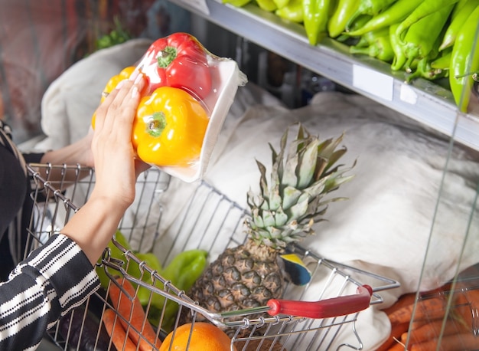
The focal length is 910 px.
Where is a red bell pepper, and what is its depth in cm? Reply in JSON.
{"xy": [177, 65], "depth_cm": 101.9}
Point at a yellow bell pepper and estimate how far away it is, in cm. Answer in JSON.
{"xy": [169, 128], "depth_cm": 99.2}
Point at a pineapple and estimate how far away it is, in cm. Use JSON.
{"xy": [274, 224], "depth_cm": 111.5}
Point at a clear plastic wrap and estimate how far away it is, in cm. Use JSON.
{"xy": [180, 104], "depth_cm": 98.9}
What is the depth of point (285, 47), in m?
1.20
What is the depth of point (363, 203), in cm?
122.0
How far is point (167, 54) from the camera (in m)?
1.03
